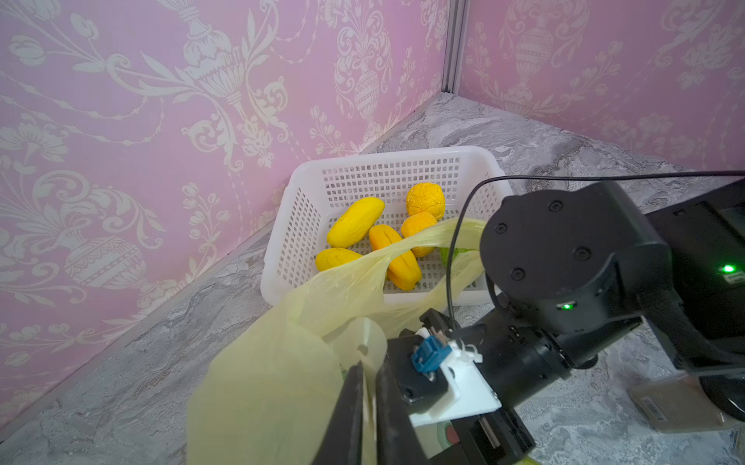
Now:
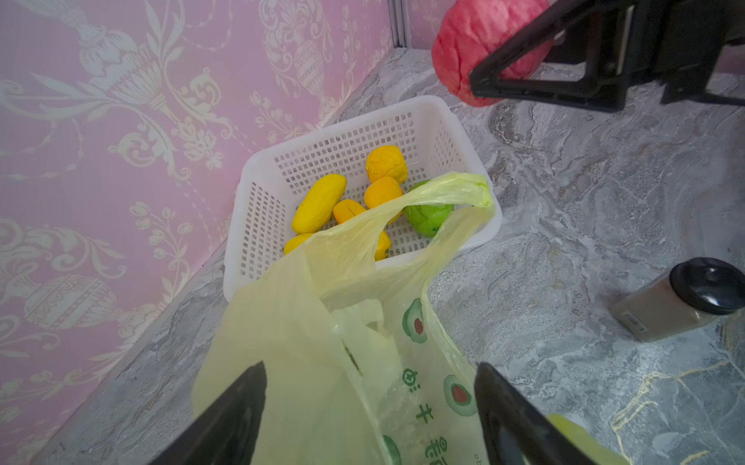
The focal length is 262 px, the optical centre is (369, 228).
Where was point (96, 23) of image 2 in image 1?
[205, 22]
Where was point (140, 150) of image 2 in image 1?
[207, 137]
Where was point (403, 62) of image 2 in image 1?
[449, 107]
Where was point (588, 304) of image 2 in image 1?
[606, 380]
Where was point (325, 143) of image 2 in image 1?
[372, 167]
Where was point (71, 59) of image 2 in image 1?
[176, 48]
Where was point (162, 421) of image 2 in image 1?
[165, 401]
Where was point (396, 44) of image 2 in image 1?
[444, 89]
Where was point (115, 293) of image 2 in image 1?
[146, 263]
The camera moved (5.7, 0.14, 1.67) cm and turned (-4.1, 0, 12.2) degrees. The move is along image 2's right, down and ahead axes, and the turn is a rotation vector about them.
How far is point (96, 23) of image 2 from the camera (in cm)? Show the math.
Match in image 1: (205, 22)
Lens distortion: small, but non-square pixels can throw off triangulation
Depth: about 31.1 cm
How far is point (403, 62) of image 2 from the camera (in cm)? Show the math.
Match in image 1: (449, 107)
Lens distortion: small, but non-square pixels can throw off triangulation
Depth: about 68.6 cm
